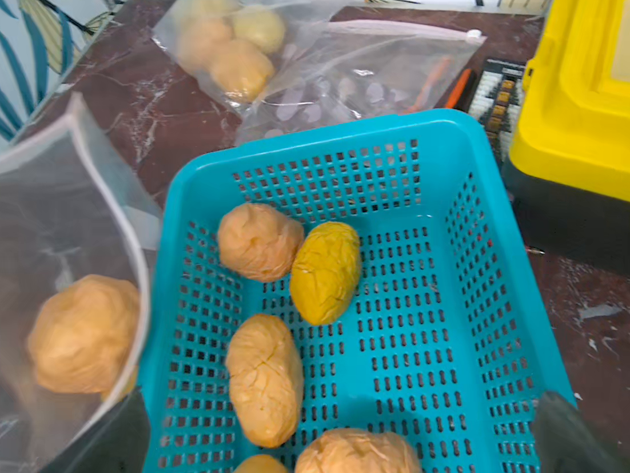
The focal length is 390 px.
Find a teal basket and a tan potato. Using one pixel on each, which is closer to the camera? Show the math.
Teal basket: pixel (437, 361), depth: about 32.9 cm
Tan potato: pixel (262, 357), depth: about 29.5 cm
Depths: 29.5 < 32.9
Closer to the camera: tan potato
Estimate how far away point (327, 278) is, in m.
0.322
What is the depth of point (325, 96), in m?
0.484
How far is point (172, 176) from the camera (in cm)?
47.8
